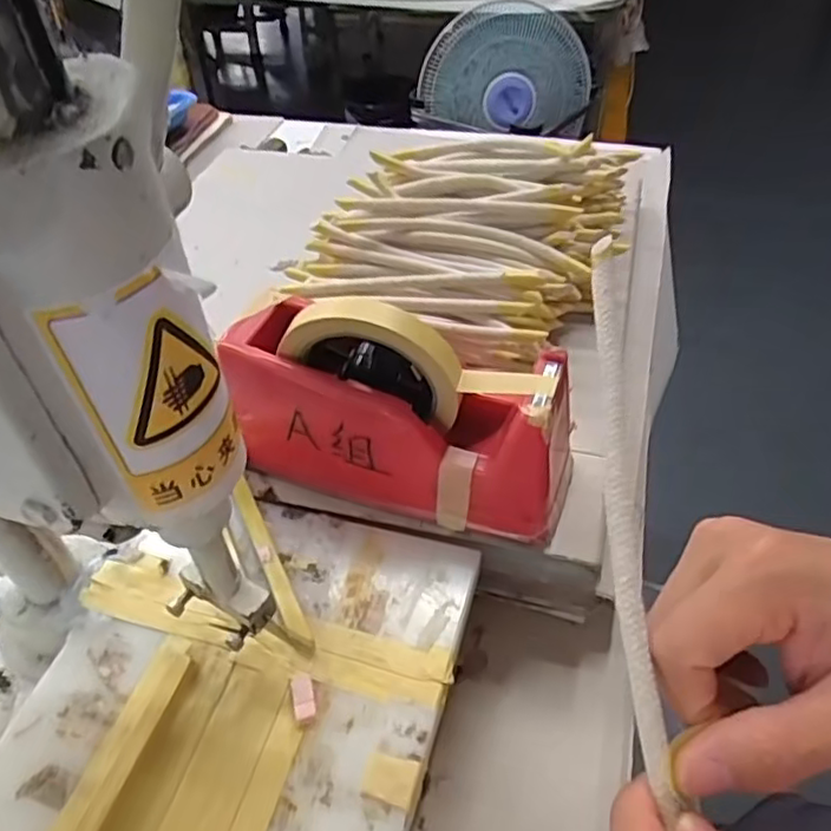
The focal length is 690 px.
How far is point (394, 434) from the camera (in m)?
0.356
